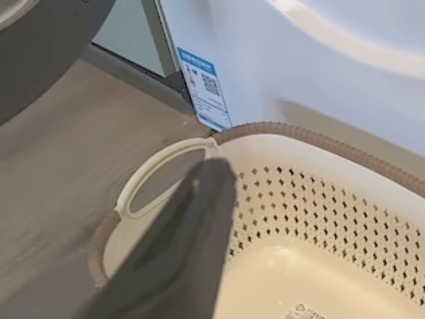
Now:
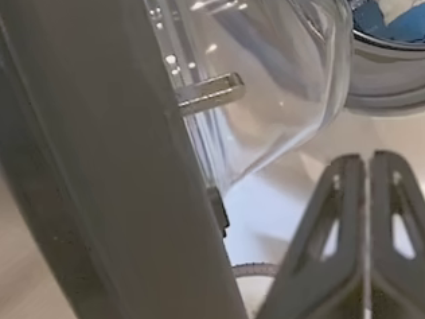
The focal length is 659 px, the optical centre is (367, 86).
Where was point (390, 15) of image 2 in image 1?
out of view
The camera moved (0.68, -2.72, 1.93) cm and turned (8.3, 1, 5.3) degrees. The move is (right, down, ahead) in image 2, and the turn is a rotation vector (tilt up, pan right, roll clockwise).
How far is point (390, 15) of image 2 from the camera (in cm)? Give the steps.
Same point in image 1: out of view, so can't triangulate
Estimated depth ~ 61.5 cm
